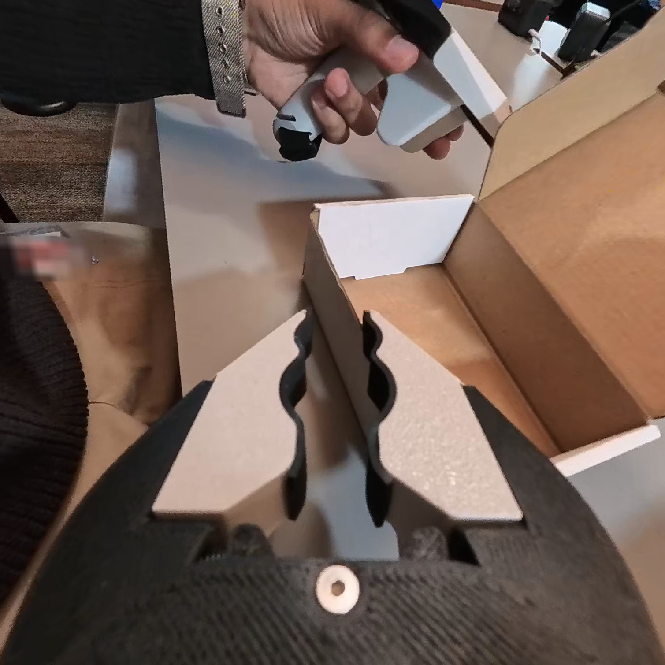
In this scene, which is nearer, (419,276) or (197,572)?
(197,572)

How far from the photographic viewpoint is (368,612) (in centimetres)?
4.6

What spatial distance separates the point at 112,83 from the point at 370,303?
0.22 m

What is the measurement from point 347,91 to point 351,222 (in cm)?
8.9

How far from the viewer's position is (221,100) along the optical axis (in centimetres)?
25.3

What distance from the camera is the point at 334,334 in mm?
187

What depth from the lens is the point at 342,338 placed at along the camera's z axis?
174 millimetres

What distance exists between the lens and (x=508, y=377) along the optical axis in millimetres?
214

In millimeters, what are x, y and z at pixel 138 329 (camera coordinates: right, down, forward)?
(-153, -2, 285)

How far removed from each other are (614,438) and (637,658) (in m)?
0.12

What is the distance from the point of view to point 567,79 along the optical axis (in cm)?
18.0

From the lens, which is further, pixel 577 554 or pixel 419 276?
pixel 419 276

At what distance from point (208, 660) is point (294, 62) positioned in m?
0.29

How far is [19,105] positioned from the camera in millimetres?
1396

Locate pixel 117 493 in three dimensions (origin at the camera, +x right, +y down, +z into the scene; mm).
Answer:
(-40, 30, 66)

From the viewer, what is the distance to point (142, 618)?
46 mm

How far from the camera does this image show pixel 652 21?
0.17 meters

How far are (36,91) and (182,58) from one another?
103 millimetres

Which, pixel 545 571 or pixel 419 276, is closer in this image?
pixel 545 571

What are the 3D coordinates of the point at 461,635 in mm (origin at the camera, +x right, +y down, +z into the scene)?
(17, 39, 44)

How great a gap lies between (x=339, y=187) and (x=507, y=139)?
0.13 m
